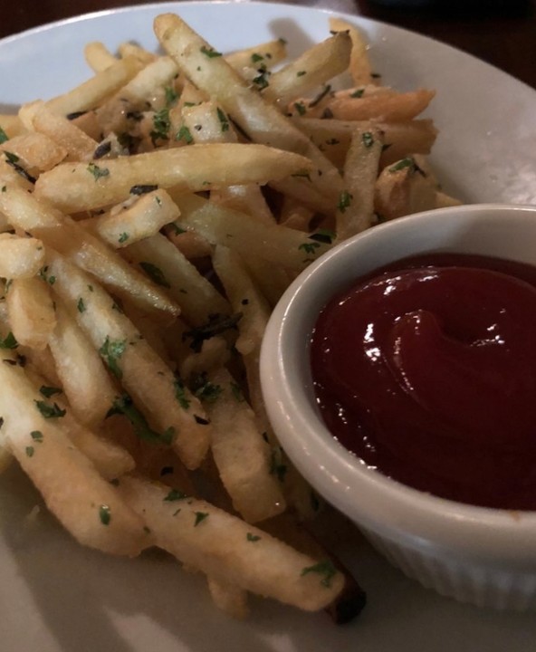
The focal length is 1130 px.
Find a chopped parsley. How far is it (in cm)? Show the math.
Position in the image: (139, 421)
Edges: (113, 401), (168, 444)
Size in the image = √((168 − 113)² + (444 − 401)²) = 70 px
Physical size ≈ 1.6 cm
Depth = focal length × physical size / size in the image = 1130 × 1.6 / 70 = 25.8 cm
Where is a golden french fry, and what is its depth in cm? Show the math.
Position in the image: (166, 173)
Edges: (35, 189), (307, 159)
Size in the image = √((307 − 35)² + (189 − 159)²) = 274 px
Physical size ≈ 6.6 cm
Depth = focal length × physical size / size in the image = 1130 × 6.6 / 274 = 27.2 cm
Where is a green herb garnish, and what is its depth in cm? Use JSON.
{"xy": [113, 354], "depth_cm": 26.5}
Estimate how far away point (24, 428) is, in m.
0.258
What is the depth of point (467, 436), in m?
0.236
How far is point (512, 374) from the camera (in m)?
0.243
